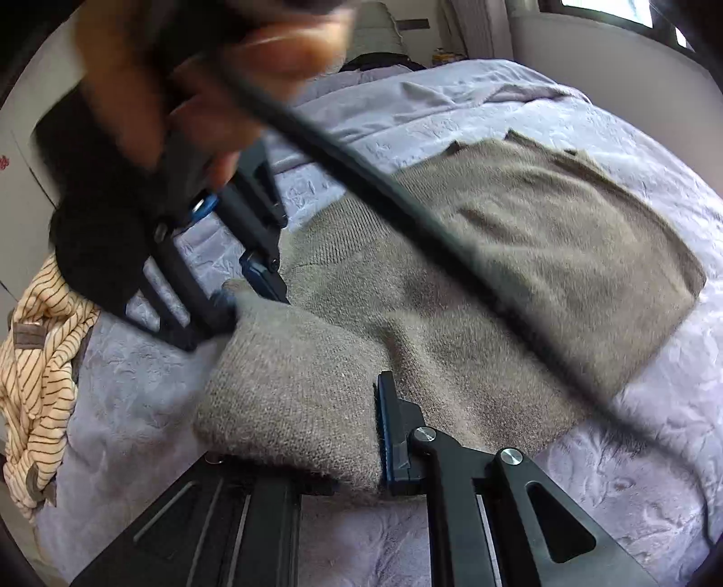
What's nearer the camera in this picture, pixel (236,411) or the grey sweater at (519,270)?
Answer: Pixel (236,411)
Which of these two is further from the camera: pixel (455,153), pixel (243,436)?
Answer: Pixel (455,153)
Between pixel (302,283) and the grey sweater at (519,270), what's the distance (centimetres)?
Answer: 17.0 cm
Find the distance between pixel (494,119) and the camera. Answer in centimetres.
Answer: 35.0 cm
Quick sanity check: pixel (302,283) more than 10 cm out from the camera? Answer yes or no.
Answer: Yes
